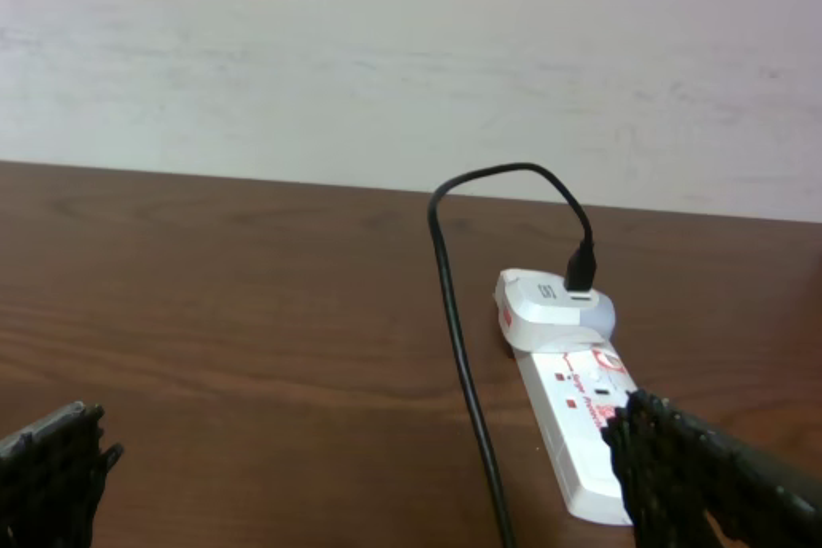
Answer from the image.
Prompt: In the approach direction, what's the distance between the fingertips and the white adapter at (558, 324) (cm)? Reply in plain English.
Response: The fingertips would draw level with the white adapter after a forward move of 21.0 centimetres.

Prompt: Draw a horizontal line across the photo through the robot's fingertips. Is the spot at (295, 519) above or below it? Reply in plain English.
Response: The spot at (295, 519) appears below the robot's fingertips in the photo.

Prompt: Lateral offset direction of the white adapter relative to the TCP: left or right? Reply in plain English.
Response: To center on the white adapter, the arm must translate right.

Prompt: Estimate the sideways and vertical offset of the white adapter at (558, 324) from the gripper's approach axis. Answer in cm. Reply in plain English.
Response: To center the white adapter at (558, 324) on the tool axis, the gripper moves 13.3 centimetres to the right and 10.2 centimetres down.

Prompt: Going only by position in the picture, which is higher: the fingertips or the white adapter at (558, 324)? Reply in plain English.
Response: The white adapter at (558, 324) is higher in the picture.

